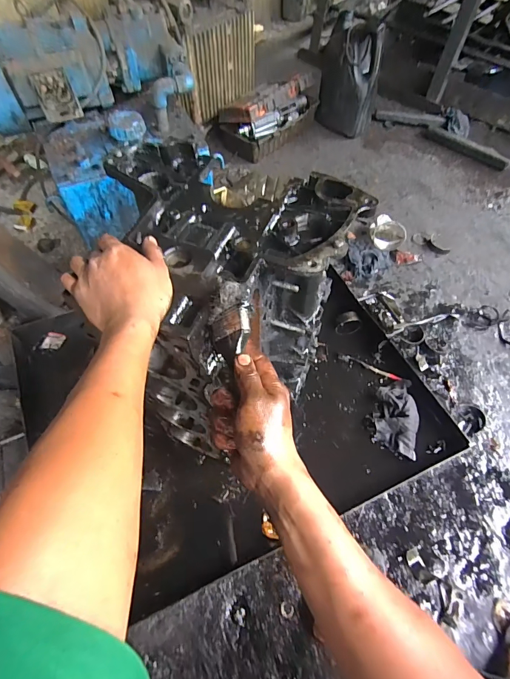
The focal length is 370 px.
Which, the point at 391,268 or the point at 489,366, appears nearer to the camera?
the point at 489,366

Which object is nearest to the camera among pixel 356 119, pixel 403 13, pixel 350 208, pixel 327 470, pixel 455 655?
pixel 455 655

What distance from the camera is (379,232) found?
117.7cm

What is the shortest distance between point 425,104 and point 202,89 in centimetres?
95.8

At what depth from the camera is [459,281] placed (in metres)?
1.096

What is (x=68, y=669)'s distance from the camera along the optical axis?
0.445 feet

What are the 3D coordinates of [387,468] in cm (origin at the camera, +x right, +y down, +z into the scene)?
(27.9, 27.2, 77.2)

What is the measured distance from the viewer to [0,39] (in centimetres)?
79.4

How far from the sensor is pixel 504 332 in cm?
98.9

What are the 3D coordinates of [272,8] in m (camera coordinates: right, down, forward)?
(0.095, -1.751, 2.026)

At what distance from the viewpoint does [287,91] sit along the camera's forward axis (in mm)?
1371

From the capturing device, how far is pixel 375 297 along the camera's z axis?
0.997 meters

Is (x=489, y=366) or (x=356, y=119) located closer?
(x=489, y=366)

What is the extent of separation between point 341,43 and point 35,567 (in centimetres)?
162.7

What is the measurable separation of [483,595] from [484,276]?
840 millimetres

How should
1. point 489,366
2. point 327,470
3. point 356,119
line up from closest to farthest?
point 327,470, point 489,366, point 356,119

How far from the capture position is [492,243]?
3.914 feet

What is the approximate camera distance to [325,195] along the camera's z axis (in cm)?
51.4

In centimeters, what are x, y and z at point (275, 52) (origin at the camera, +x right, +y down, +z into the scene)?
(10.6, -144.4, 192.1)

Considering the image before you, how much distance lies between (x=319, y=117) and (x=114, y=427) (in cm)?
165.9

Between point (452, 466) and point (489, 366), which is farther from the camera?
point (489, 366)

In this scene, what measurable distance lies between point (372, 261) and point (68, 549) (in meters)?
1.069

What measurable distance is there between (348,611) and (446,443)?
0.616m
